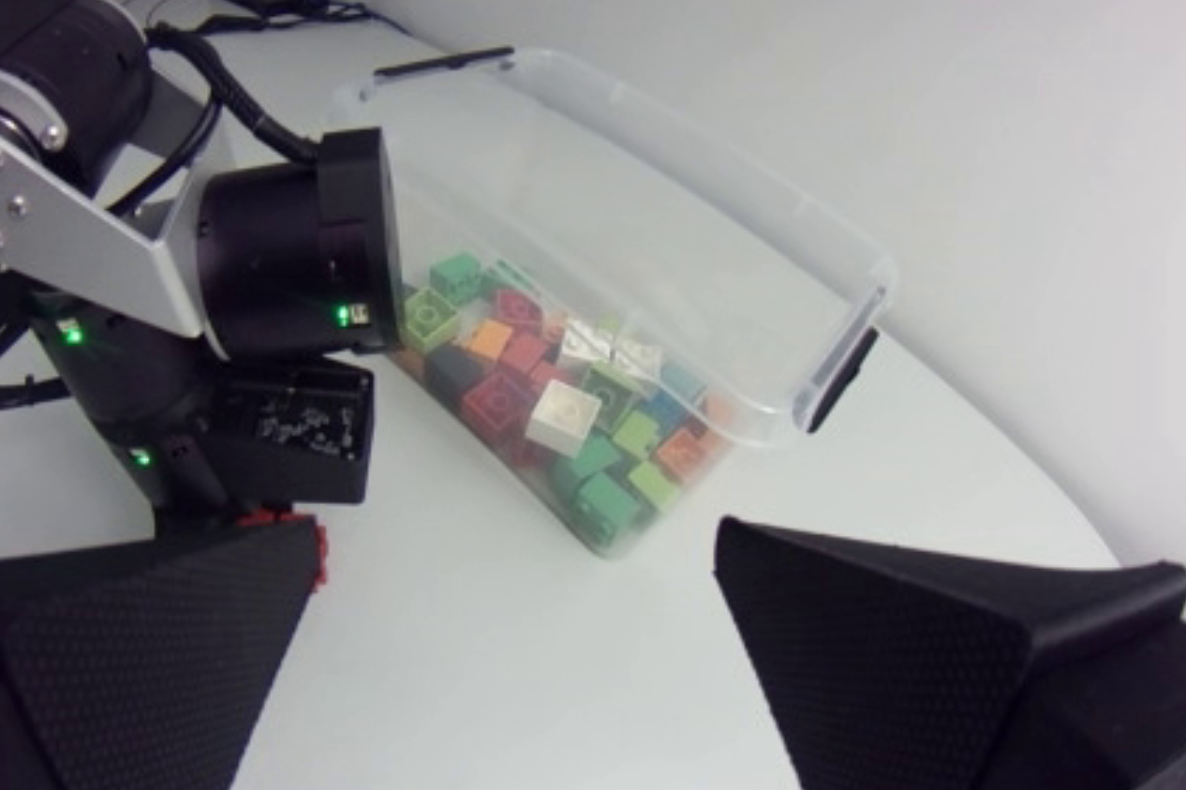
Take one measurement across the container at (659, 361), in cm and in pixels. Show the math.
True size ≈ 23.1 cm
Edge pixels: (441, 400), (700, 131)
Size in pixels = √((700 − 441)² + (400 − 131)²) = 373 px
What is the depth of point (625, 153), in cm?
39.9
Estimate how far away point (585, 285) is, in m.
0.24
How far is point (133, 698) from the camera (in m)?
0.05
